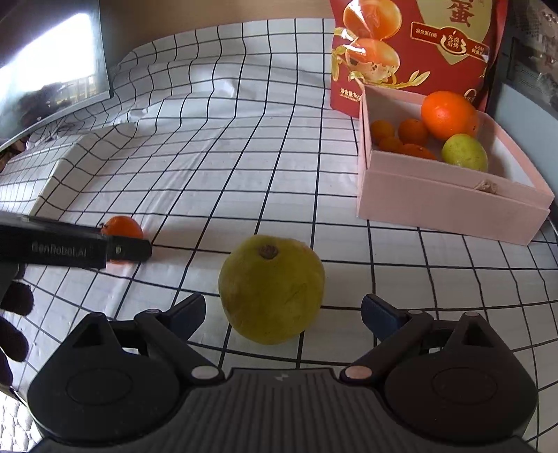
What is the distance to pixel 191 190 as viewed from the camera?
0.882ft

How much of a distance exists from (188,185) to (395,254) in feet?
0.735

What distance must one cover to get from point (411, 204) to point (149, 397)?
0.700ft

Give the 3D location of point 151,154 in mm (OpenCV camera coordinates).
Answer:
(-195, -120, 340)

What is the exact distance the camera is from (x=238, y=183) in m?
0.270

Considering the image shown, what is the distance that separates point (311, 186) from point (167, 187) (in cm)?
16.3

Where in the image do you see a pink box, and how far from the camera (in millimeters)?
[450, 209], 187 millimeters

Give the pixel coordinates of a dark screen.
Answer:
[45,77]

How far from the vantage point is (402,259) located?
0.191 metres

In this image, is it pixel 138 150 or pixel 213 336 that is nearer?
pixel 213 336

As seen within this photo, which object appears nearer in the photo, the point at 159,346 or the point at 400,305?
the point at 159,346

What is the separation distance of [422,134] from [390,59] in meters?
0.115

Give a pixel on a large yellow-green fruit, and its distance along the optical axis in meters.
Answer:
(270, 288), 0.110 meters

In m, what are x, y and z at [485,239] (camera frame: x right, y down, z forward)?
(0.198, 0.004, 0.195)

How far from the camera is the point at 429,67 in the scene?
10.04 inches

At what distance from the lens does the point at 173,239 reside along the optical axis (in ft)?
0.726

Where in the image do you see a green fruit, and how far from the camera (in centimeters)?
(464, 152), 21.0 centimeters

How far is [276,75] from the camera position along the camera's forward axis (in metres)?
0.380

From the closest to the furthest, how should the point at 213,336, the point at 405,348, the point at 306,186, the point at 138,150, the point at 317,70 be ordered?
the point at 405,348 < the point at 213,336 < the point at 306,186 < the point at 138,150 < the point at 317,70

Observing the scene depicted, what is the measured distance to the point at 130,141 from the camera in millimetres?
390

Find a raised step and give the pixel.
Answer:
(63, 174)

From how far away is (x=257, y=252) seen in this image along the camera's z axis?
113 millimetres
